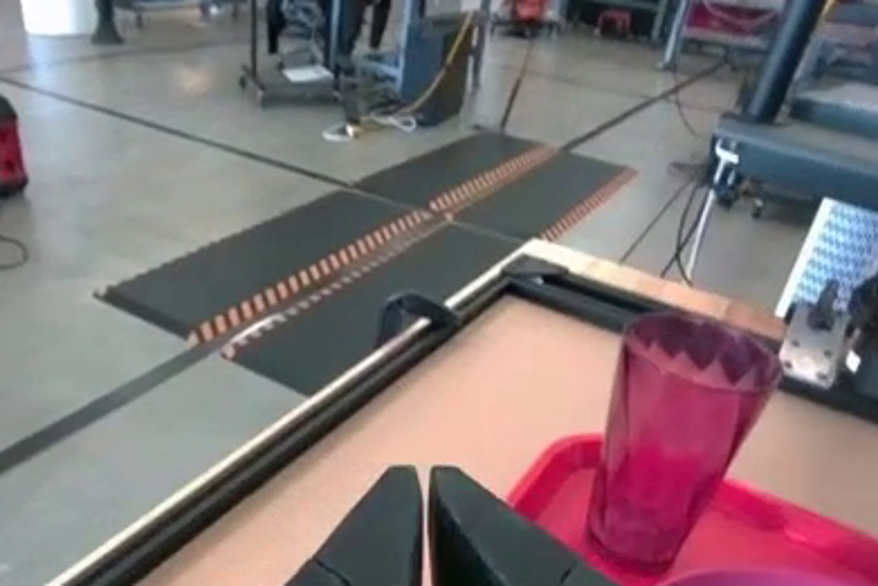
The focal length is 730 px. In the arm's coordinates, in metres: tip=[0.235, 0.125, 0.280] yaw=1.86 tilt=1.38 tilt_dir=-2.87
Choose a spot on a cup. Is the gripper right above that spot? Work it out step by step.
Cup: at (670, 432)
Going straight down, the gripper lands: below the picture
Gap right in the picture ~ 0.181 m
Gap up in the picture ~ 0.252 m
Picture right, in the arm's axes = (cos(yaw), sin(yaw)) = (cos(1.86), sin(1.86)) = (-0.285, 0.958)
Picture up, in the arm's axes = (-sin(yaw), cos(yaw)) = (-0.958, -0.285)
Move = gap right * picture right + gap up * picture up = 0.181 * (-0.285, 0.958) + 0.252 * (-0.958, -0.285) = (-0.293, 0.102) m
New position = tip + move = (0.235, 0.125) + (-0.293, 0.102) = (-0.058, 0.227) m
Distance to move = sqrt((-0.293)**2 + 0.102**2) = 0.310 m
Lined up (within 0.02 m)? 0.310 >= 0.02, so no
